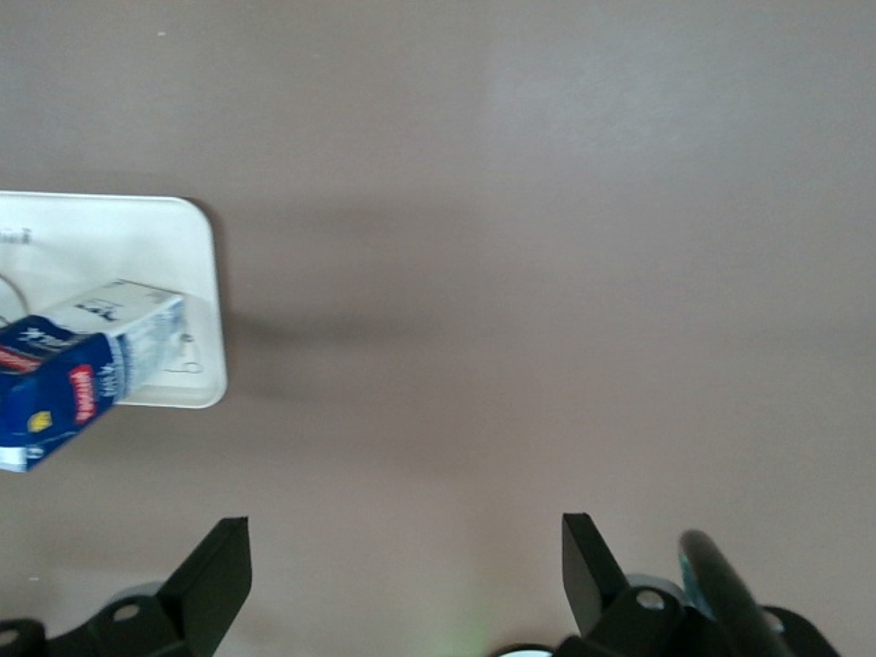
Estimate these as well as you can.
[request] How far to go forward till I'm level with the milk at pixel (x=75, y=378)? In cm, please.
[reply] 23.2 centimeters.
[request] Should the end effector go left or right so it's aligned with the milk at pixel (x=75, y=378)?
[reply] Left.
